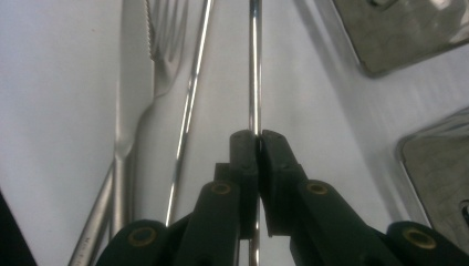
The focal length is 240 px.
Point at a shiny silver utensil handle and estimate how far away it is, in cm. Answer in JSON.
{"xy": [85, 252], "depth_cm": 14.7}
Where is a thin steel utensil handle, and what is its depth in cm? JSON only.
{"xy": [186, 133], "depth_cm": 15.6}
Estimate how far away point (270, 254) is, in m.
0.158
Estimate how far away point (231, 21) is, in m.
0.159
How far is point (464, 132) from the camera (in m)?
0.128
